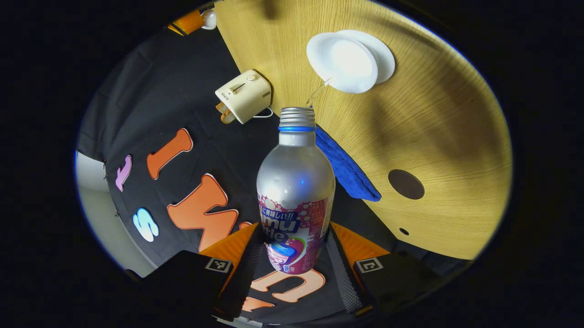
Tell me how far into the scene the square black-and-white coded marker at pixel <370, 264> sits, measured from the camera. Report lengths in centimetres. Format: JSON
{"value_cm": 5.8}
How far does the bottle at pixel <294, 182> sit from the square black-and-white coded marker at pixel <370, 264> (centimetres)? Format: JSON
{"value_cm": 7.7}
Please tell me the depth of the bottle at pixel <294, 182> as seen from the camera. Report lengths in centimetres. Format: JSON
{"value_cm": 8.7}
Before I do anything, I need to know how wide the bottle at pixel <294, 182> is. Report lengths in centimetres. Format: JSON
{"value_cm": 5.5}
